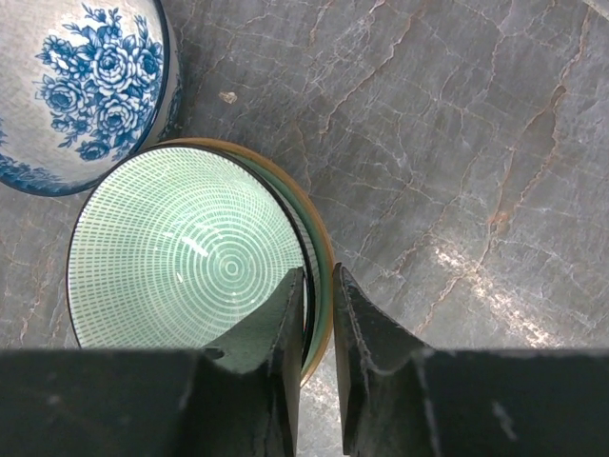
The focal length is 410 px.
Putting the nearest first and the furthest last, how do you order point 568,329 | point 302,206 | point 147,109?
point 302,206, point 568,329, point 147,109

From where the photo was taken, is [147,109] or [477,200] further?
[147,109]

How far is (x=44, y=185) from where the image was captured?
0.640 ft

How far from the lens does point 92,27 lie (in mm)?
227

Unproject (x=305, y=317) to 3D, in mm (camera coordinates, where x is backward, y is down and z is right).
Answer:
(-141, 31, 1)

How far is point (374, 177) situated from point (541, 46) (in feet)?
0.334

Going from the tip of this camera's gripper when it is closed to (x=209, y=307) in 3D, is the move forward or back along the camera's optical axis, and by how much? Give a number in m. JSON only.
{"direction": "forward", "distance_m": 0.054}

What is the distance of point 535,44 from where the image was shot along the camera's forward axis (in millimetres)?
193

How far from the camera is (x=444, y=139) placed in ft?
0.669

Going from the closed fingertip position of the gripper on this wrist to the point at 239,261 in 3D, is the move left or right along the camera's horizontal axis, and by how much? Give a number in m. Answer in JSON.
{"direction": "left", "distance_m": 0.036}

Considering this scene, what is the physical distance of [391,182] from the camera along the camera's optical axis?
21.1cm

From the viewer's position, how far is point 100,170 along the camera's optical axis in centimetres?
21.6

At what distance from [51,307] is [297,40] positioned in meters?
0.219

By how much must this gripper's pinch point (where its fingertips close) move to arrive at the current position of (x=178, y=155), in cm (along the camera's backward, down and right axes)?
(-1.3, -4.6, -5.4)

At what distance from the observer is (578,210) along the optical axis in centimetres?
19.1

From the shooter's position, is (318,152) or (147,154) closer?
(147,154)

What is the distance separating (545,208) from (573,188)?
1.6 cm

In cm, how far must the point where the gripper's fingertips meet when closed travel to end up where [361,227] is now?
7.3

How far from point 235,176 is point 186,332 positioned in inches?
3.20

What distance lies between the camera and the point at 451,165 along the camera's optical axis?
0.204 metres

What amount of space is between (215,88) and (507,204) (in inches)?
6.58

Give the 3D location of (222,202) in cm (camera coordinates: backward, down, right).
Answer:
(-18.8, -1.2, -3.7)

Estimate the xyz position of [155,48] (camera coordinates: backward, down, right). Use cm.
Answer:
(-22.0, -9.5, -7.8)

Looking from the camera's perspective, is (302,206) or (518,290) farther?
(518,290)

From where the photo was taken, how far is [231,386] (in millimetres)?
44

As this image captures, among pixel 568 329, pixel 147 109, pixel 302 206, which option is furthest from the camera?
pixel 147 109
